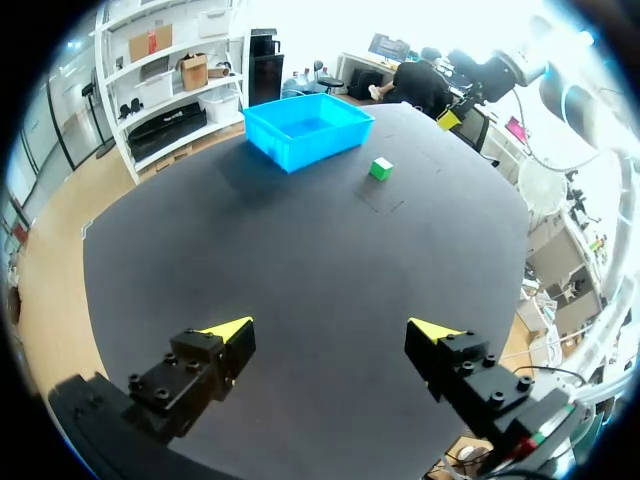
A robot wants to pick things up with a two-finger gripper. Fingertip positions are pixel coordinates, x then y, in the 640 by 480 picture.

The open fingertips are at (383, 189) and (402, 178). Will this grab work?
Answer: No

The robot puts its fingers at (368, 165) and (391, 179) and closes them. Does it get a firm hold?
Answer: Yes

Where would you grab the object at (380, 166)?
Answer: [[369, 165], [390, 180]]

